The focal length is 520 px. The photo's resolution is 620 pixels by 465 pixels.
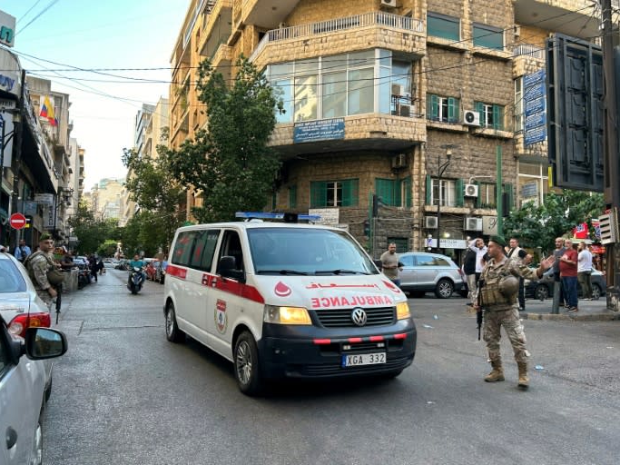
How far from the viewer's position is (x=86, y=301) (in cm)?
1683

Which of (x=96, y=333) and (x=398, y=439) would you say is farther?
(x=96, y=333)

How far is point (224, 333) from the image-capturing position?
6.14 m

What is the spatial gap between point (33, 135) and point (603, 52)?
2775cm

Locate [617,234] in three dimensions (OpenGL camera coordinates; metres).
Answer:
(7.74, -0.06, -12.88)

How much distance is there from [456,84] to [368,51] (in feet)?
19.2

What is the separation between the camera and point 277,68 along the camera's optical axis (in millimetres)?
26881

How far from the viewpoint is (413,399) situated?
5.40m

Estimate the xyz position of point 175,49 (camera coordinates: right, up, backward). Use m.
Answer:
(-15.93, 21.70, -61.34)

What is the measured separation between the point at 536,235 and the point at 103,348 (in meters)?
25.3

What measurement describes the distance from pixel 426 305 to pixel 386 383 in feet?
33.5

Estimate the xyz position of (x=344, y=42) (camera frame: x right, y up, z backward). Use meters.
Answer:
(1.70, 9.36, -25.36)

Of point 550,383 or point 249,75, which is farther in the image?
point 249,75

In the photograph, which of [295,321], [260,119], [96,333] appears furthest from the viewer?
[260,119]

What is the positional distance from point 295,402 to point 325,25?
958 inches

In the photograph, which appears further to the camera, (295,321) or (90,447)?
(295,321)

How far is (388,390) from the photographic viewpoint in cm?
571

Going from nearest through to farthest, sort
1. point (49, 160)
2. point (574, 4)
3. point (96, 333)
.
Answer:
point (96, 333)
point (574, 4)
point (49, 160)

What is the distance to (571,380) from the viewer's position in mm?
6327

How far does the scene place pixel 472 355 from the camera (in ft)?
25.7

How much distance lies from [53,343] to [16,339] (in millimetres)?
307

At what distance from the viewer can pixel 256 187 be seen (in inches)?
980

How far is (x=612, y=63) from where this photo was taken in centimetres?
1336
